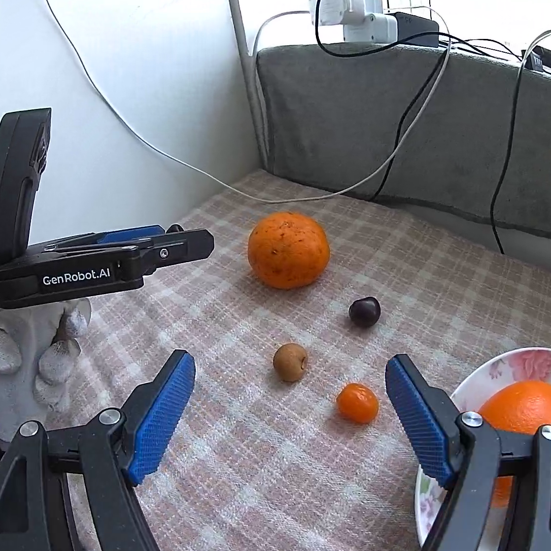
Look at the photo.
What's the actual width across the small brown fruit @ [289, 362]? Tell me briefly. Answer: The small brown fruit @ [289, 362]: about 0.023 meters.
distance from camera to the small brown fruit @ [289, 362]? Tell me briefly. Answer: That's 0.203 meters.
